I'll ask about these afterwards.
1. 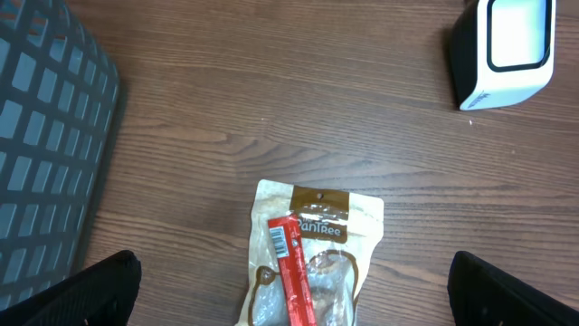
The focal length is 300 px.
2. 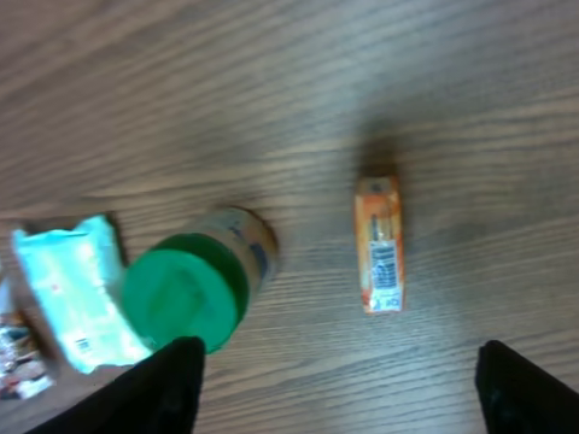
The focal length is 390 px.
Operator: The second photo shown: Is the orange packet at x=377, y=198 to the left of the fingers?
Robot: no
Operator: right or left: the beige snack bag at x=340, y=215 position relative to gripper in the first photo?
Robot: right
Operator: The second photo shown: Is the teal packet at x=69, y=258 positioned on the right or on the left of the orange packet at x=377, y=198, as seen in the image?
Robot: left
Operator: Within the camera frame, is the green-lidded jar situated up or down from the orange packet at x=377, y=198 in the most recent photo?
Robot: down
